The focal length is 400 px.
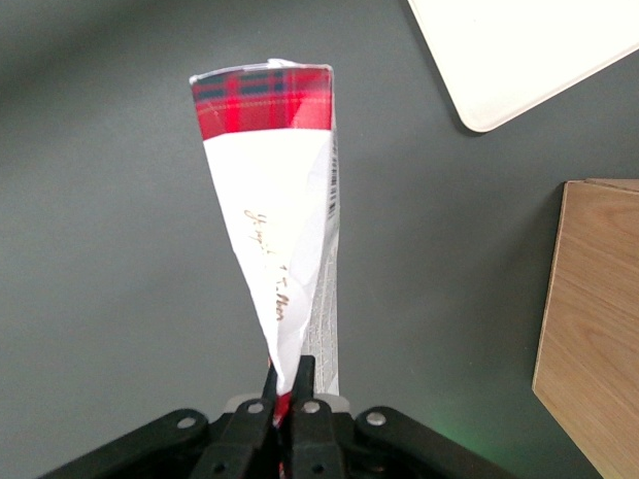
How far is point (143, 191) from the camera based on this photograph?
0.58 m

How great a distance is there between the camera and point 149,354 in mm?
654

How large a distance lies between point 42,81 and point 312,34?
0.37 m

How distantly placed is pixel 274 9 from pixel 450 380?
0.62 meters

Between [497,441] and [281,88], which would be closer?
[281,88]

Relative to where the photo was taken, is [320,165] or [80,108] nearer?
[320,165]

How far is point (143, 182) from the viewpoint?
0.57 metres

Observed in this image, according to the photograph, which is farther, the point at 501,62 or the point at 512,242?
the point at 512,242

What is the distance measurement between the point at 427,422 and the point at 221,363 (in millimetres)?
374

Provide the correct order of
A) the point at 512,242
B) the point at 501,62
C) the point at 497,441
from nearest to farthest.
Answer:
the point at 501,62 < the point at 512,242 < the point at 497,441

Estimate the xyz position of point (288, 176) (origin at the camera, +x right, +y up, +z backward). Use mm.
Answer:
(-10, 20, -125)

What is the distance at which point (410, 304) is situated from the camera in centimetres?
63.1

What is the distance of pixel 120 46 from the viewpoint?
52.6 cm

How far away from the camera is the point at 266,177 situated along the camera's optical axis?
0.410 feet

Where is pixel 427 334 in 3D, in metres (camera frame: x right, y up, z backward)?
(0.175, -0.154, -0.646)

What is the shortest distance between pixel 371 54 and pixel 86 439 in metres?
0.79

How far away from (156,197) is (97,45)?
8.20 inches

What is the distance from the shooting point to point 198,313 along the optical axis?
24.95 inches

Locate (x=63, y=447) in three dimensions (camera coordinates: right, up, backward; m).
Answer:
(-0.458, -0.373, -0.706)

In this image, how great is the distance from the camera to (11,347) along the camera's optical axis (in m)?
0.65

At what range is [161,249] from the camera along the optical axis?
603 millimetres

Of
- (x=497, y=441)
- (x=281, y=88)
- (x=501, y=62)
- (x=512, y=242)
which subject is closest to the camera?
(x=281, y=88)

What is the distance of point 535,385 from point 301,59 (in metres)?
0.62
